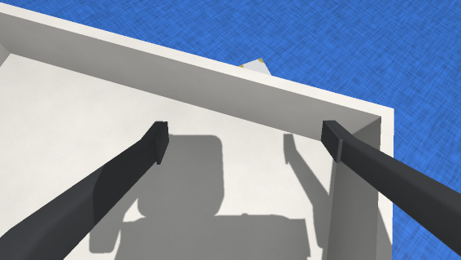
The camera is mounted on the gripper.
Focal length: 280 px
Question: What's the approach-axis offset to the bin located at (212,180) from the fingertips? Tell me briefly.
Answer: The approach-axis offset between the TCP and the bin located at (212,180) is 3.5 centimetres.

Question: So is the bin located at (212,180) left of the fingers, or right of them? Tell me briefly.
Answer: The bin located at (212,180) lies to the gripper's left.

